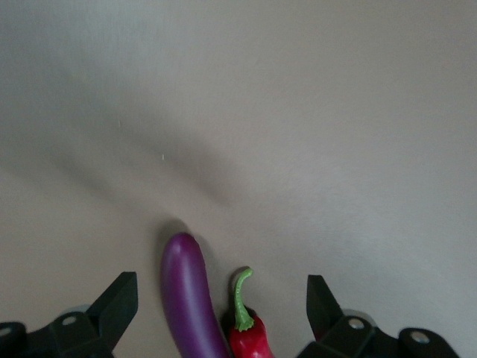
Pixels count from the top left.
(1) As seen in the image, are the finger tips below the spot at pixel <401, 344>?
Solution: no
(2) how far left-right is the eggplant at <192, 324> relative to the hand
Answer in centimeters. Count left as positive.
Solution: +2.8
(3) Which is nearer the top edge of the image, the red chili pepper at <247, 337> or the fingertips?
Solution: the fingertips
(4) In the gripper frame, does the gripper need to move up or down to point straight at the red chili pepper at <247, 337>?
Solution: down
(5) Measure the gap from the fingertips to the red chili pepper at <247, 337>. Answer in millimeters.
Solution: 108
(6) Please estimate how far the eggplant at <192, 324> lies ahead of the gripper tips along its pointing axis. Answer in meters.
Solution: 0.060
